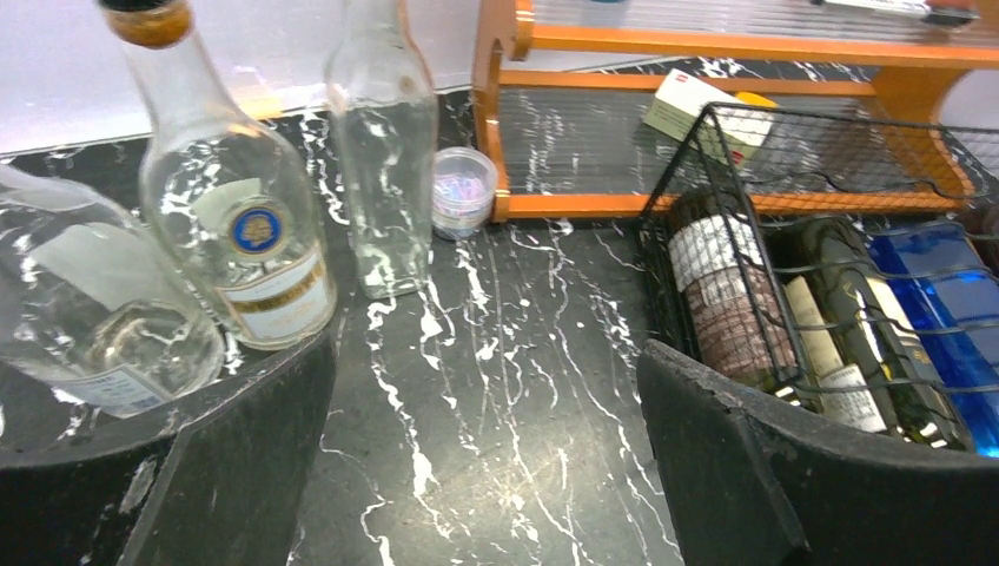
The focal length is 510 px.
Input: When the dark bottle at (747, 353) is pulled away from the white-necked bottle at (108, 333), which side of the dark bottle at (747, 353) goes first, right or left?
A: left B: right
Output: B
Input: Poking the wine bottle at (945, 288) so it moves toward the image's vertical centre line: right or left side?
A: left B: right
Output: B
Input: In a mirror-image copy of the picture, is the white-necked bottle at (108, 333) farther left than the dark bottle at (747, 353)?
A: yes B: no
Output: B
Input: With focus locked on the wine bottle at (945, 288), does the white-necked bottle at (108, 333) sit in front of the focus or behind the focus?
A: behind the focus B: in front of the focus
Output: B
